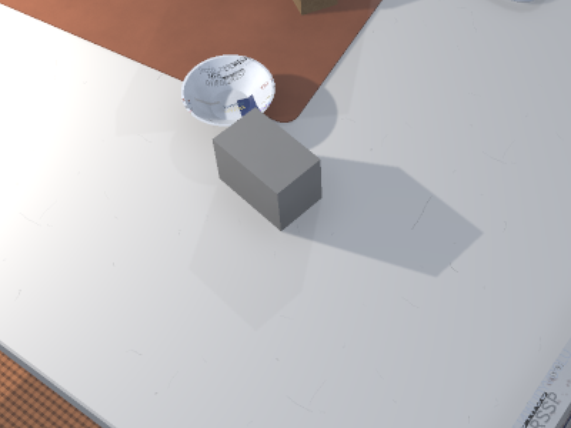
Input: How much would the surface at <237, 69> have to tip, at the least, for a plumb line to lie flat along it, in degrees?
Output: 46
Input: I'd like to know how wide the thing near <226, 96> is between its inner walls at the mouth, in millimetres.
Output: 79
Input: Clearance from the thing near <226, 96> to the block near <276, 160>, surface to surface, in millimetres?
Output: 10
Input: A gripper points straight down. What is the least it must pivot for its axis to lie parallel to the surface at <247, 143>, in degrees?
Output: 90
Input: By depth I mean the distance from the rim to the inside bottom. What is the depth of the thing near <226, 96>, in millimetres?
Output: 21
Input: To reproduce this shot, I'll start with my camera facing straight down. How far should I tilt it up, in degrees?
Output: 34
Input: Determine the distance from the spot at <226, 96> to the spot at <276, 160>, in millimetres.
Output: 132
